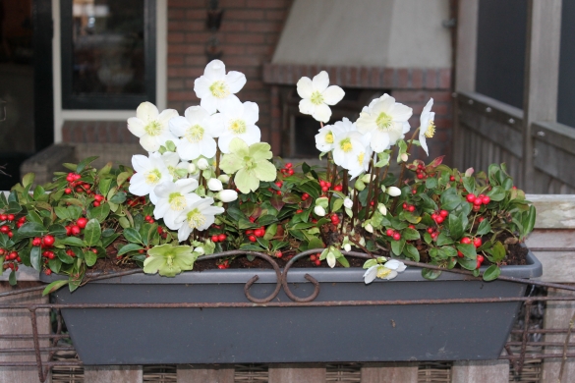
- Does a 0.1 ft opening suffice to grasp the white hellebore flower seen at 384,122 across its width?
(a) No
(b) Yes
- a
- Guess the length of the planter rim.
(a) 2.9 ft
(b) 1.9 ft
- b
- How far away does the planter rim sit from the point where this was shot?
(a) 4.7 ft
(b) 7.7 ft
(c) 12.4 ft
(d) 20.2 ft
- a
